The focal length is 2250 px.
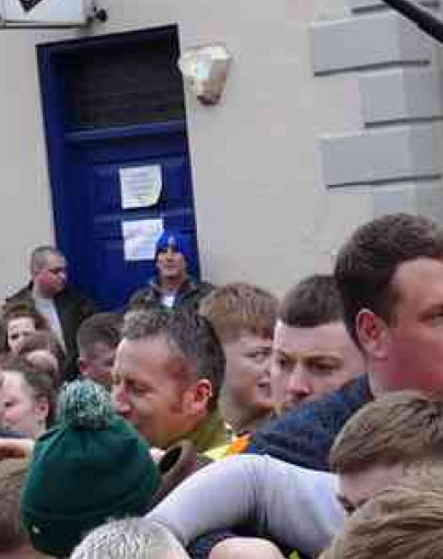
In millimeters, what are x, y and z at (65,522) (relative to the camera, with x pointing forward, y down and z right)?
(4341, 471, -303)

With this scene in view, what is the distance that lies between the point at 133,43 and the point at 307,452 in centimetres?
897

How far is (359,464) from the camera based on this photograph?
12.7 feet

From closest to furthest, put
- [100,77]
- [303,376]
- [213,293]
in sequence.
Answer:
[303,376] < [213,293] < [100,77]

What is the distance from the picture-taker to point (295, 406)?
5.56m

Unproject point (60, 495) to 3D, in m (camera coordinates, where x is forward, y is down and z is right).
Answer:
(4.33, 0.42, -0.31)

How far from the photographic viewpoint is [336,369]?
558cm

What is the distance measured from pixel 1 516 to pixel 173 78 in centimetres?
901

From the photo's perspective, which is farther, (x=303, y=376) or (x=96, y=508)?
(x=303, y=376)

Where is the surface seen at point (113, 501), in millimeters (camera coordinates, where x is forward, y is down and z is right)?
(4368, 433, -211)

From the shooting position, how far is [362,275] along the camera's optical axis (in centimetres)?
496

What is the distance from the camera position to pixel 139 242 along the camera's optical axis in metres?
13.6

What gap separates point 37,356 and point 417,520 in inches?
263

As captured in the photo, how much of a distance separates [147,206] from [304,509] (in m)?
9.35

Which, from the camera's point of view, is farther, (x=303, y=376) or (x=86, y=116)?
(x=86, y=116)

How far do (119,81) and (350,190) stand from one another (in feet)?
6.58

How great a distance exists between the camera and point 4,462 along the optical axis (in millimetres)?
4915

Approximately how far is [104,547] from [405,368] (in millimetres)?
1220

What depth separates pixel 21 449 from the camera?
222 inches

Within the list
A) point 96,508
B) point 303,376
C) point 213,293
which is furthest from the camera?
point 213,293

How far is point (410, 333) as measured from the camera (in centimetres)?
484

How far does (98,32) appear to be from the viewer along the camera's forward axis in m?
13.5
